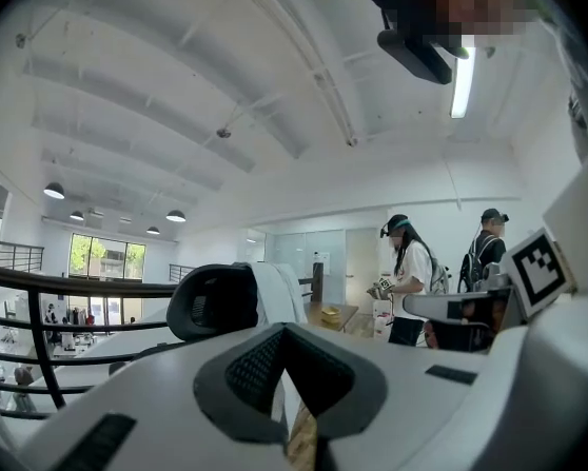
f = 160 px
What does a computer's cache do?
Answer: It keeps frequently used data close at hand so it can be accessed faster.
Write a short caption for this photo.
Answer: A gripper's view of a bright, high-ceilinged workspace with two people standing nearby.
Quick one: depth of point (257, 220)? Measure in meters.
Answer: 3.84
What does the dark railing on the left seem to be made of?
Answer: Dark painted metal
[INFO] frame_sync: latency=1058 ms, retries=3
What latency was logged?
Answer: 1058 ms
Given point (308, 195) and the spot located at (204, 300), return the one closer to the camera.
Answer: spot located at (204, 300)
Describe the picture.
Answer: A wide-angle view from a gripper shows a white, high-ceilinged room with a dark railing on the left and two people wearing caps and backpacks on the right.
